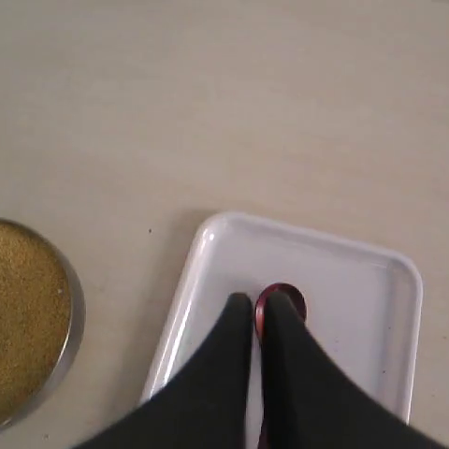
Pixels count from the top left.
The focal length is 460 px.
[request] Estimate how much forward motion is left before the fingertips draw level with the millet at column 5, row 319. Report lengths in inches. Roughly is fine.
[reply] 7
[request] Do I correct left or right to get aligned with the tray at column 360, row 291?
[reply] right
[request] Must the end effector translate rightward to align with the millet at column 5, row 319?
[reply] no
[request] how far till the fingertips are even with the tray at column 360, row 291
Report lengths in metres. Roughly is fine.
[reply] 0.25
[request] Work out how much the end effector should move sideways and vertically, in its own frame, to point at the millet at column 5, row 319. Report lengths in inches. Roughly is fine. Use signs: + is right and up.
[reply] -7, -5
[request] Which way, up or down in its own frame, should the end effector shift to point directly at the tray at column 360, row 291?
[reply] down
